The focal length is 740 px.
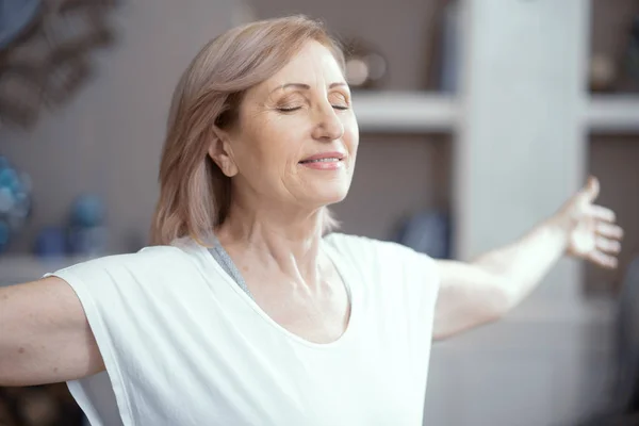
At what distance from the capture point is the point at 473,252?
7.82 feet

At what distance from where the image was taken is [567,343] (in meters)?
2.41

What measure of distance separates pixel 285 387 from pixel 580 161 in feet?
5.70

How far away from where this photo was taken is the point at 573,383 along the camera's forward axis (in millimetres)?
2455

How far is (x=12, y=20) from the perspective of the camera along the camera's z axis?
251 centimetres

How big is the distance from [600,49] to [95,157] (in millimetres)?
1844

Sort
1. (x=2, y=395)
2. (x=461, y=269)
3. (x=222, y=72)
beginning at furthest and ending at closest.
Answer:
(x=2, y=395)
(x=461, y=269)
(x=222, y=72)

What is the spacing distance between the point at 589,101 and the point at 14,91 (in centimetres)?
193

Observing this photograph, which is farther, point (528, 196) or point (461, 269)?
point (528, 196)

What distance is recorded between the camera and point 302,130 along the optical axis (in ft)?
3.33

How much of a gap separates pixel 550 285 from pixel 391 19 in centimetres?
106

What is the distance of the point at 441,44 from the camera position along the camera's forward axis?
8.26 feet

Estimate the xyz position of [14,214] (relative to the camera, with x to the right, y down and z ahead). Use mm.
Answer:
(-1014, 5, 2471)

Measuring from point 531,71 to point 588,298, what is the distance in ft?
2.68

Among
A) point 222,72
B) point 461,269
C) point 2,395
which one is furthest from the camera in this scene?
point 2,395

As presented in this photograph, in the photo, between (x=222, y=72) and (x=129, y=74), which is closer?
(x=222, y=72)

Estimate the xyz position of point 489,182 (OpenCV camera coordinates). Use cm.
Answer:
(54, -10, 238)

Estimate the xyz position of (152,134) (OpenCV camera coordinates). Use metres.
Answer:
(-0.58, -0.27, 2.59)

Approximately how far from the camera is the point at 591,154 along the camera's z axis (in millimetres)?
2717

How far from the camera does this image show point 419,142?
8.67ft

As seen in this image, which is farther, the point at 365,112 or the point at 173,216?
the point at 365,112

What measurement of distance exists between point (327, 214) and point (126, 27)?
1593 millimetres

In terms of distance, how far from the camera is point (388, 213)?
2662 millimetres
